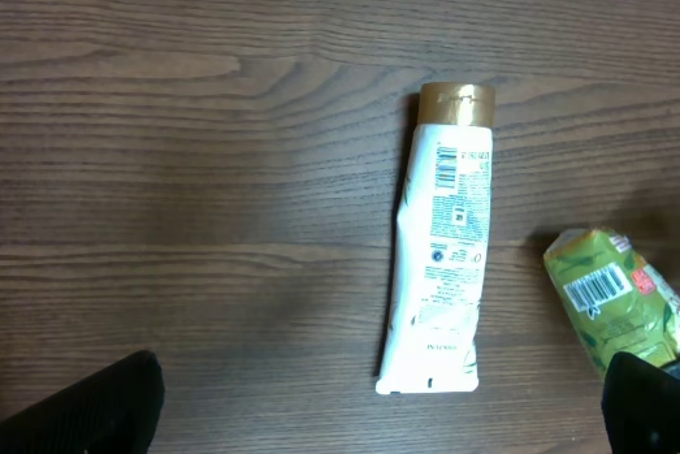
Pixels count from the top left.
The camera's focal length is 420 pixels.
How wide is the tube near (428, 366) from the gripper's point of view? 5.8 centimeters
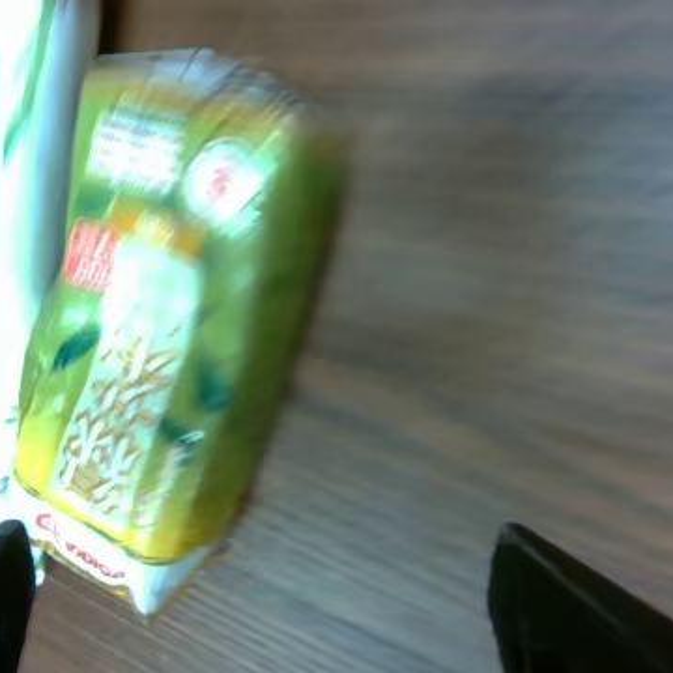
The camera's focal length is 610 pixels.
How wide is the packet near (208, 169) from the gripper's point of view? 6.6 centimeters
